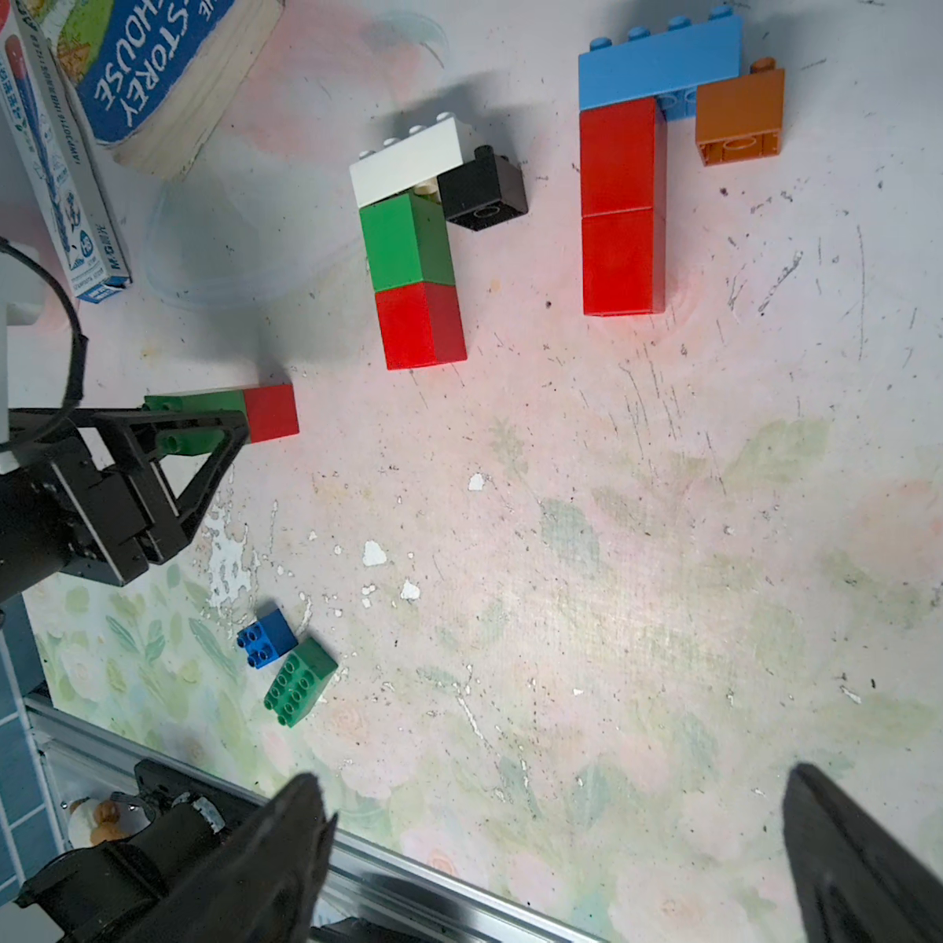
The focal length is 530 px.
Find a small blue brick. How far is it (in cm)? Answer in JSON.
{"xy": [269, 640], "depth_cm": 40.5}
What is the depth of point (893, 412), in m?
0.238
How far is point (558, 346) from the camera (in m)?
0.287
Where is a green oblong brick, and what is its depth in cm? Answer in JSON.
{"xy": [405, 233], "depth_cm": 27.0}
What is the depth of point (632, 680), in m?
0.318
